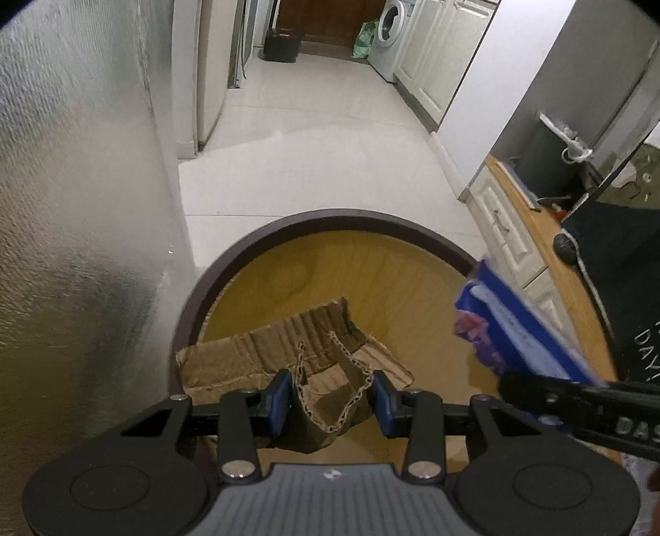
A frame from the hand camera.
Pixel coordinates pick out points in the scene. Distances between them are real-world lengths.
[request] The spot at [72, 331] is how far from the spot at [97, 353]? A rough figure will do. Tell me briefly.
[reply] I get 5 cm.
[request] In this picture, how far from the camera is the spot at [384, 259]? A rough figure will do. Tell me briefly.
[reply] 27 cm.
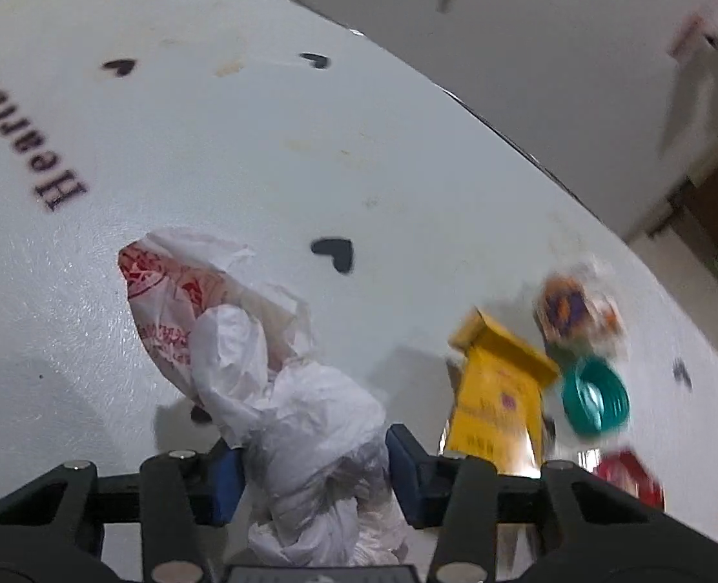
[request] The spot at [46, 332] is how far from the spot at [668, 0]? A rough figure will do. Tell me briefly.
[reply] I get 95 cm.
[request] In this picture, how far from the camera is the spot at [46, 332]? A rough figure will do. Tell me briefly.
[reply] 19 cm.
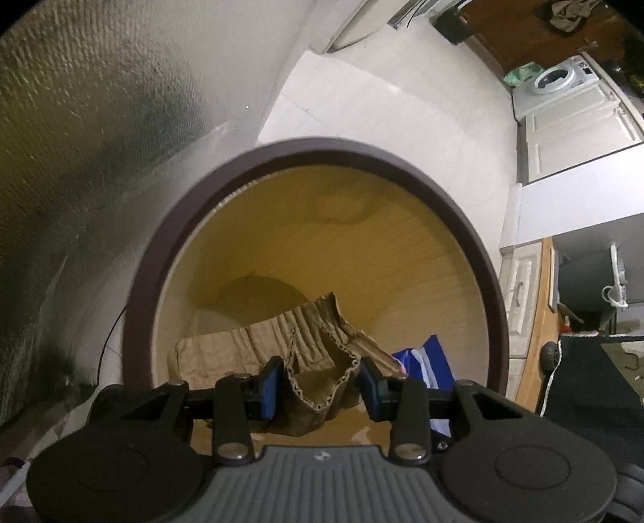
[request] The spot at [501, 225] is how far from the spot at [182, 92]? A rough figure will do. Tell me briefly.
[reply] I get 136 cm.
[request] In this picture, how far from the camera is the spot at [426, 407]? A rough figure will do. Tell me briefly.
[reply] 8 cm.
